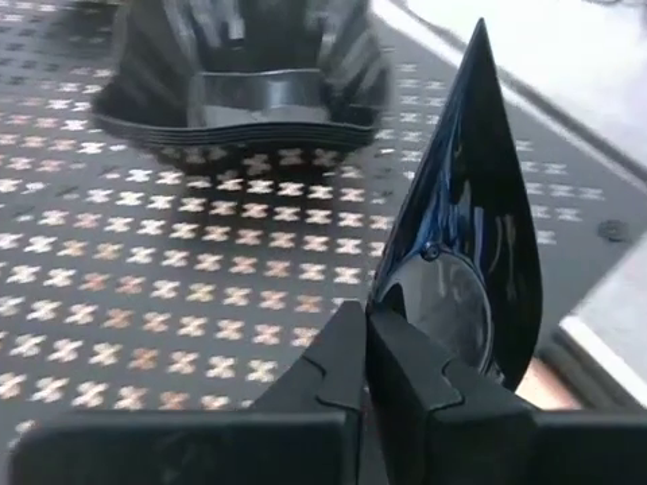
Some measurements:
The glossy black teardrop plate at (471,231) has a depth from the camera of 11cm.
From where the picture was taken, pixel (69,399) is about 12cm away.
The distance between the lens and pixel (382,345) is 8cm.
The estimated depth of pixel (512,35) from the camera is 211cm.
Seen from the camera, pixel (516,214) lies at a depth of 11cm.
From the camera's viewpoint, the closer of pixel (227,310) and pixel (171,171) is pixel (227,310).
Pixel (104,88) lies at roughly 13cm from the camera.
